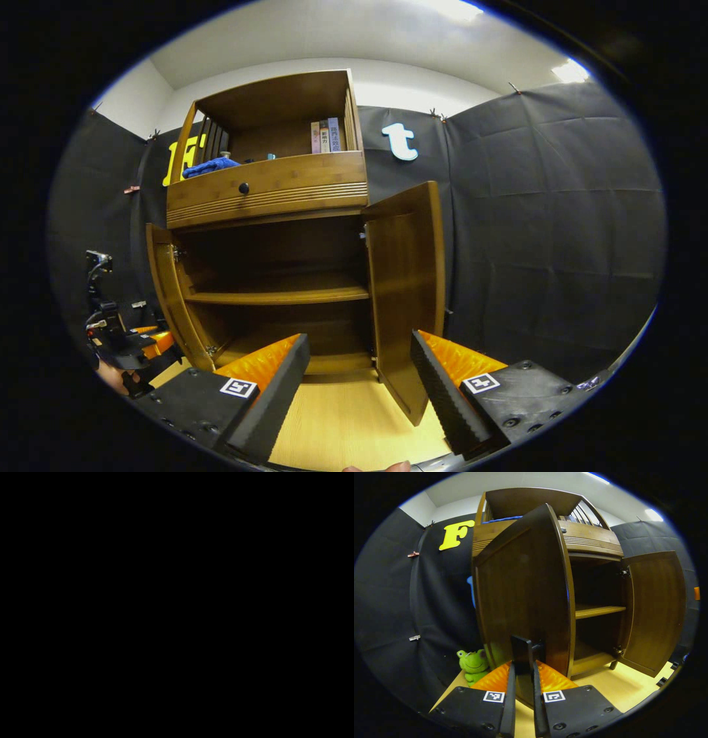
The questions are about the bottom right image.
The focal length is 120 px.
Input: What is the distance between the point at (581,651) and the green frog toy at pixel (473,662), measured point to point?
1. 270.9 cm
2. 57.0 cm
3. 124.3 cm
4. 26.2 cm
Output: 2. 57.0 cm
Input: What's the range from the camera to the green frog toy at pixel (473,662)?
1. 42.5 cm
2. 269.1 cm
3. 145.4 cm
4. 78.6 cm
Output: 1. 42.5 cm
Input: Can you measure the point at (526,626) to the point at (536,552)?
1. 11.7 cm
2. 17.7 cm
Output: 1. 11.7 cm
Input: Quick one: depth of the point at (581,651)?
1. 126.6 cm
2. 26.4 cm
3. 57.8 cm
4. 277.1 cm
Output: 3. 57.8 cm
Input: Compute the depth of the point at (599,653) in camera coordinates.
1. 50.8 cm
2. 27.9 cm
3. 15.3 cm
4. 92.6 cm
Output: 1. 50.8 cm
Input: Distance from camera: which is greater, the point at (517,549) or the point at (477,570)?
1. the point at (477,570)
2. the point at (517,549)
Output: 1. the point at (477,570)
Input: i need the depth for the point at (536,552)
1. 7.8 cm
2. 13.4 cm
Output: 2. 13.4 cm
